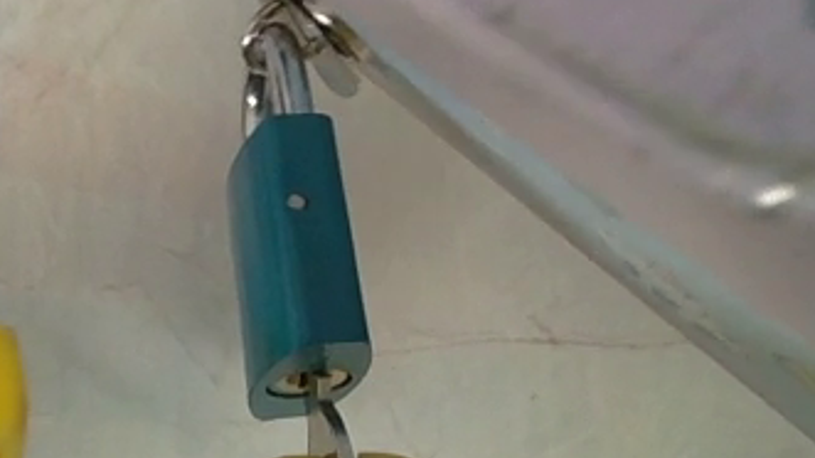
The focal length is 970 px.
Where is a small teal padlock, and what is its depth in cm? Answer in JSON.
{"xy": [301, 309], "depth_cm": 8.9}
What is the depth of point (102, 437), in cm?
30.8
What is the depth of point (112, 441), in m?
0.30
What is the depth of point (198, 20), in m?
0.32
